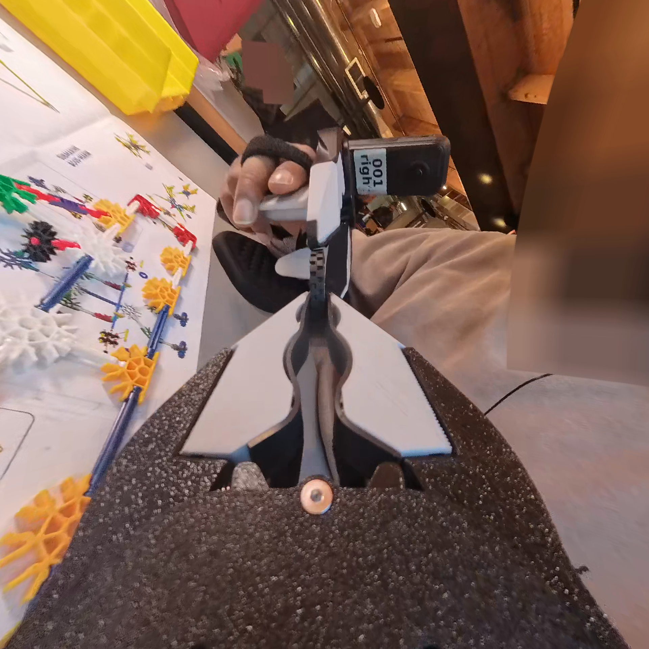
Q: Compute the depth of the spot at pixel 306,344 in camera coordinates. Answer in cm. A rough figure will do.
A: about 11 cm
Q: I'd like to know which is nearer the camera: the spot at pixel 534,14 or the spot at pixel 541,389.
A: the spot at pixel 541,389
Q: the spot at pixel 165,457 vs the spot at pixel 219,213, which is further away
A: the spot at pixel 219,213
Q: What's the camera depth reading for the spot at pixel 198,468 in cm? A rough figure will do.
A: about 6 cm
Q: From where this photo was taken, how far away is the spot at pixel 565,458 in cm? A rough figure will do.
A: about 19 cm
